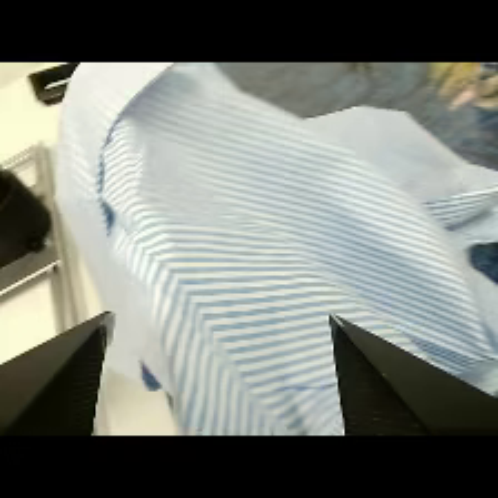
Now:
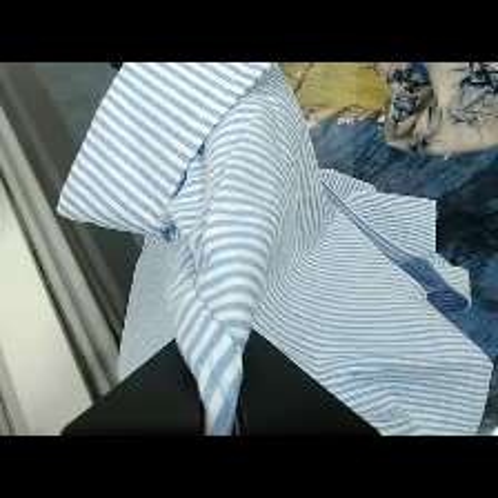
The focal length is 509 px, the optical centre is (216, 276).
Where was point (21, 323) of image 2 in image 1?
[89, 289]
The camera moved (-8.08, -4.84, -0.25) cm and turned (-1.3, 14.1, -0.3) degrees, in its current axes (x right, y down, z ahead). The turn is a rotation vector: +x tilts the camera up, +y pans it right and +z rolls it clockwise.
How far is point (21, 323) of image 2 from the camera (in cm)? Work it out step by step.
In image 1: (89, 289)
Lens distortion: small
Without the rotation = (89, 289) rotated by (1.3, -14.1, 0.3) degrees = (-56, 277)
Disparity in x = -56 - 21 = -77 px
Pixels from centre = -56 - 216 = -272 px
Depth = (focal length * move right - pixels from centre * move ahead) / disparity = (509 * (-8.08) - (-272) * (-0.25)) / (-77) = (-4112.72 - 68) / (-77) = -4180.72 / (-77) = 54.3 cm
